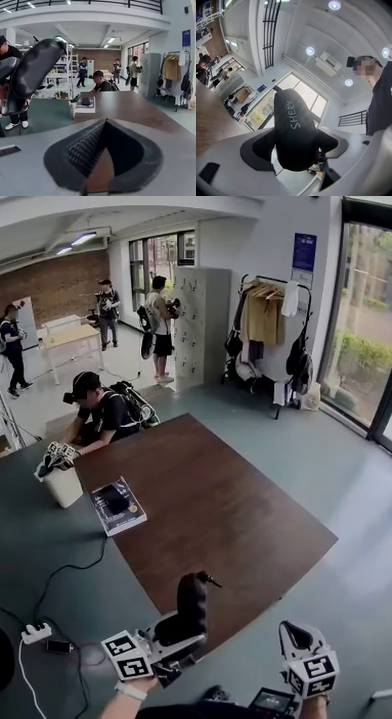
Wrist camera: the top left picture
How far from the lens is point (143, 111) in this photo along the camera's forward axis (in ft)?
2.955

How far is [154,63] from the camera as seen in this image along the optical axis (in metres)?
3.129

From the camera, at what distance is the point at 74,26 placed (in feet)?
10.598

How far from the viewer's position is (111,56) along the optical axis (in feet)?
17.280

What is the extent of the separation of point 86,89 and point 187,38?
4356 mm

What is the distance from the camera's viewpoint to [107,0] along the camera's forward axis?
209.4 cm

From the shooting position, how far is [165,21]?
2103 millimetres

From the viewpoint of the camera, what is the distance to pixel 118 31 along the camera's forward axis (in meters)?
3.717

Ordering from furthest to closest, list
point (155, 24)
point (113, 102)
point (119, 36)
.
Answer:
point (119, 36) → point (155, 24) → point (113, 102)

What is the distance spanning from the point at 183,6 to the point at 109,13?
90.26 inches

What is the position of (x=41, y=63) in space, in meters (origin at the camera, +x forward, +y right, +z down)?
(0.186, -0.122, -0.068)

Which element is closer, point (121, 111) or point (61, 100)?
point (121, 111)

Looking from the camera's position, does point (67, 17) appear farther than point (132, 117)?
Yes

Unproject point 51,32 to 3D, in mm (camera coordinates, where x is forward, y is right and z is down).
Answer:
(3845, -2374, -3077)

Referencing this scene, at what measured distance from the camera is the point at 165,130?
0.626m

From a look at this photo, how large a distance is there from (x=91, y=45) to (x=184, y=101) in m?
5.039

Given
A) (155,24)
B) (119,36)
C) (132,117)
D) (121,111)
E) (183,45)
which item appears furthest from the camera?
(119,36)

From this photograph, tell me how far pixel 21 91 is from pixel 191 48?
10.573 feet

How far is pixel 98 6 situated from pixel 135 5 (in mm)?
1344

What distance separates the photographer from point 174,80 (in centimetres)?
239.7

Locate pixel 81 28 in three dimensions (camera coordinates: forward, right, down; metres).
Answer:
(3.538, -0.787, -2.957)

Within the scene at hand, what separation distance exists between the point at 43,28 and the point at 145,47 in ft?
16.922

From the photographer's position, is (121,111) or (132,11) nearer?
(121,111)
